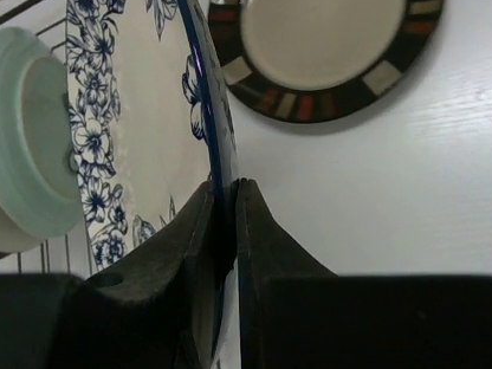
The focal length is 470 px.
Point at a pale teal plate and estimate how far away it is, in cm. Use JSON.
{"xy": [19, 82], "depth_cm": 37.9}
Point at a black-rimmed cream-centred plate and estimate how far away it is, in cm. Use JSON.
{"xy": [327, 2], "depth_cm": 43.4}
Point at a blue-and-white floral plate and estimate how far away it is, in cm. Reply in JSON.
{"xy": [150, 115], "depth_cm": 21.8}
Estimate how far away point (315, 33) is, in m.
0.434
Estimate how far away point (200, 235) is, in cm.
9.6
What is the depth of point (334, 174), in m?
0.406
